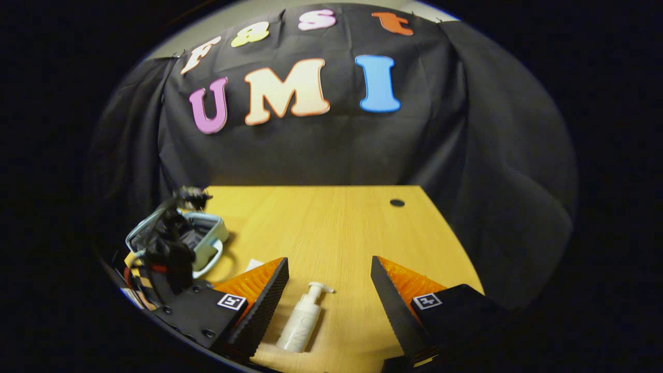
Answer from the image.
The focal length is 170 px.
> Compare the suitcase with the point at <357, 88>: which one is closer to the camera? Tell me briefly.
The suitcase, it seems.
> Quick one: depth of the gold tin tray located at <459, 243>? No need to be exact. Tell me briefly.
I can't find the gold tin tray in this picture.
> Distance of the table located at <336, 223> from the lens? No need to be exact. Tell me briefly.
About 20 inches from the camera.
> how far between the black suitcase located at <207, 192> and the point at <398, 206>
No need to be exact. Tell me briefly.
I can't tell, because I don't see any black suitcase.
